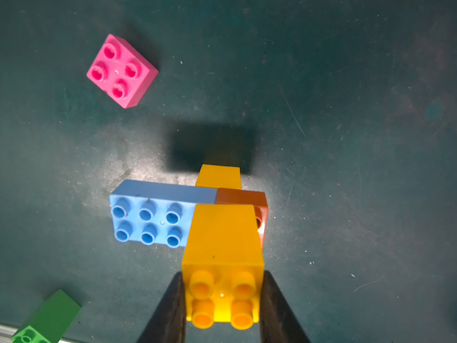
1. How far is the long blue brick at pixel column 152, row 209 displaced sideways from the gripper fingers? Tell me briefly.
Something like 3.9 centimeters to the left.
2. Are my fingertips within 0.98 centimeters of the yellow lego brick at pixel column 223, row 264? Write 1 for yes and 0 for no.
0
3. What distance lies between the pink brick at pixel column 120, row 71 and the tips of the gripper? Tell me briefly.
Approximately 13.6 centimeters.
4. What's the remaining forward stroke to the long blue brick at pixel column 152, row 209? Tell me briefly.
4.0 centimeters along the approach axis.
5. Measure how far the long blue brick at pixel column 152, row 209 sits above or below the gripper's centerline in the wrist view. Tell me briefly.
0.9 centimeters up.
